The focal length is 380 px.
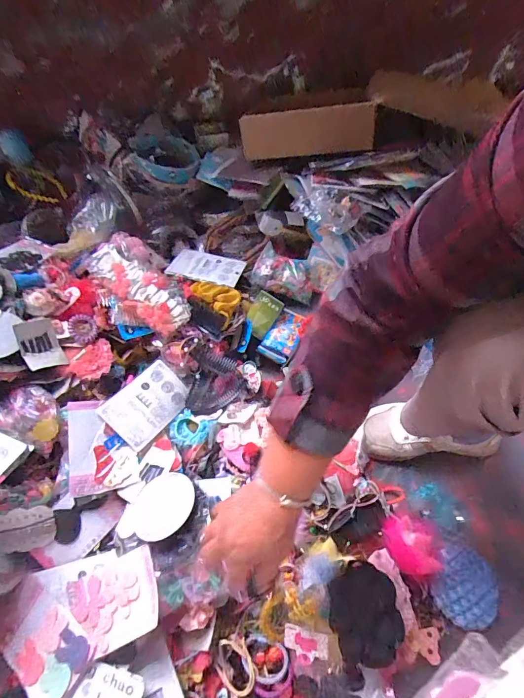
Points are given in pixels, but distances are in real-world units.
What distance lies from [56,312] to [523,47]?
58.13 inches

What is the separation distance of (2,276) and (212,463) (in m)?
0.511

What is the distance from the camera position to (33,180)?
99.6cm

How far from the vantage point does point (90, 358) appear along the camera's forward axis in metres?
0.672

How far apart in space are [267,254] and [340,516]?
1.732 ft

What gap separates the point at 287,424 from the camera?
355mm

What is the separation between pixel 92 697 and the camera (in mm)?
460

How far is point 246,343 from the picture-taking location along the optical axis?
0.726 meters

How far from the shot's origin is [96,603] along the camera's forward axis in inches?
19.71

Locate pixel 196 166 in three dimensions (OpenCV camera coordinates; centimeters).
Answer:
(-15.0, -41.6, 87.6)

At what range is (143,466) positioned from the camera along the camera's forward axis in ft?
1.964

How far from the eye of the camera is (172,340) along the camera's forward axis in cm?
72.0

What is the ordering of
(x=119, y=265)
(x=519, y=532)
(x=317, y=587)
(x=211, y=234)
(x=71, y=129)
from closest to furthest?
(x=317, y=587) < (x=519, y=532) < (x=119, y=265) < (x=211, y=234) < (x=71, y=129)

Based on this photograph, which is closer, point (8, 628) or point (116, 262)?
point (8, 628)

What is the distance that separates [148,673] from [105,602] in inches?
3.95

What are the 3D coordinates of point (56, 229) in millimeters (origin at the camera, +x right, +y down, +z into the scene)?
(-505, -293, 944)

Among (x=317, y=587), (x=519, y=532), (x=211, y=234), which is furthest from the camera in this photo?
(x=211, y=234)

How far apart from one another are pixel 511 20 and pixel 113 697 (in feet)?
5.712

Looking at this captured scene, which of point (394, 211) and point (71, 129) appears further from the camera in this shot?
point (71, 129)

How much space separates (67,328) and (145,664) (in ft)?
1.693

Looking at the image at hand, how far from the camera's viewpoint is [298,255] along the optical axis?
0.857 metres

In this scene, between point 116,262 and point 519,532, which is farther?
point 116,262

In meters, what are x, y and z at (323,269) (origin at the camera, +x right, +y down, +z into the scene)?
(0.134, -0.174, 0.835)
